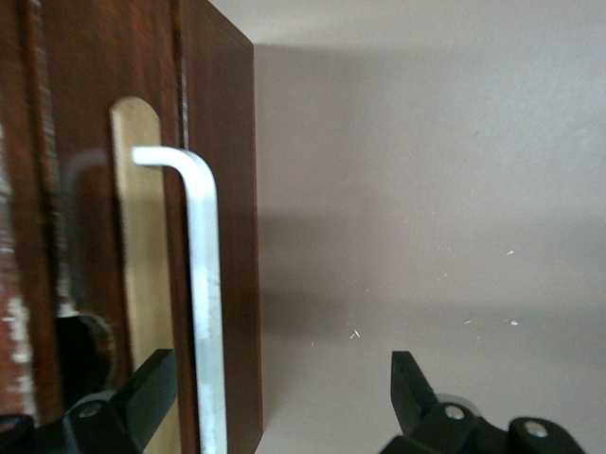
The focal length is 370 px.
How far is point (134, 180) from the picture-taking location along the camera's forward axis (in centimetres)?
15.7

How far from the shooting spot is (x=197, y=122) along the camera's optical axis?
20.1 cm

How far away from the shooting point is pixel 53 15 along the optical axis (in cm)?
12.4

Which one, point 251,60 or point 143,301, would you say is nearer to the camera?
point 143,301

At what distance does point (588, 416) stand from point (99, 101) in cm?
37.2

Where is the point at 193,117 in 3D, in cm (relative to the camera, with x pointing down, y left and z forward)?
(-6.1, 6.0, 19.6)

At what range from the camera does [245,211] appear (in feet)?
0.933

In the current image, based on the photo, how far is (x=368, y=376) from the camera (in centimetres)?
31.0

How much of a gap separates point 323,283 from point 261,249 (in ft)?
0.197

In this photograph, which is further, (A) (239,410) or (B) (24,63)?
(A) (239,410)

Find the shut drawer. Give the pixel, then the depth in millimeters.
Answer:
(143, 274), 161 millimeters

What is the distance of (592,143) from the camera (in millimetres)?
248

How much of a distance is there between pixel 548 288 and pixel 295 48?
0.263 metres

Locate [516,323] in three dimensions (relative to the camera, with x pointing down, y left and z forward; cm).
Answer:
(7.0, -16.0, 27.6)

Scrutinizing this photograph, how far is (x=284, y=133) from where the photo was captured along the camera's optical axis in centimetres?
29.7

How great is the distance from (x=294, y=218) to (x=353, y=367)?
136mm

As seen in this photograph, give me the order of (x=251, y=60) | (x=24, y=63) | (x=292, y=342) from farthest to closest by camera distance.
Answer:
(x=292, y=342) > (x=251, y=60) > (x=24, y=63)

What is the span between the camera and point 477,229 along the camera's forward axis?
273mm
